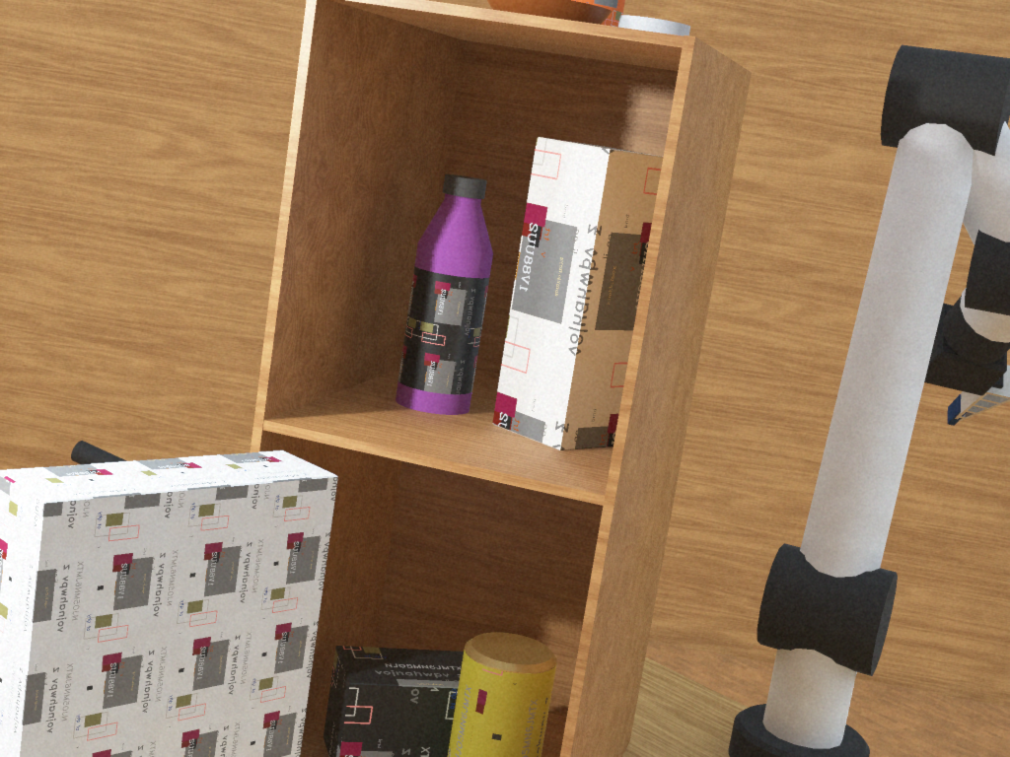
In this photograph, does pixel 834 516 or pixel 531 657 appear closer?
pixel 531 657

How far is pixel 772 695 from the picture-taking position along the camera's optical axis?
1.17m

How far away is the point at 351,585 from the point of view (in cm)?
115.6

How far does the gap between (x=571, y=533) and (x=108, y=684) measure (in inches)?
19.95

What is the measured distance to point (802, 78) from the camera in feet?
11.13

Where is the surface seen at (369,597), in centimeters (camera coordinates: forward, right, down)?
(120.7, -11.4, 18.5)

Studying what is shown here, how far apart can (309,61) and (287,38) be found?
2735 mm

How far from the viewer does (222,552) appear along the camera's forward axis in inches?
31.06

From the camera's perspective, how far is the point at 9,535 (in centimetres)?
73.2

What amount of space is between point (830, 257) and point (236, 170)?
4.852 feet

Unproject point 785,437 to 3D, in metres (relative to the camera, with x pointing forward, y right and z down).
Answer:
(3.539, 0.693, 0.145)

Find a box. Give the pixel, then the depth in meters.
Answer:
[392, 702], 1.034 meters

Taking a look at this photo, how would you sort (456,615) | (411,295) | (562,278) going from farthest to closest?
(456,615) > (411,295) > (562,278)

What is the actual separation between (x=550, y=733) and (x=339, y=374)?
0.36 metres

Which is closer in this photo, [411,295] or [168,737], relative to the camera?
[168,737]

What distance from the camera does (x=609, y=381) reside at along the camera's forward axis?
0.98 meters

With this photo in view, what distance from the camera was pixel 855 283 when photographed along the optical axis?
345.9 cm

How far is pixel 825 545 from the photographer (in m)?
1.15
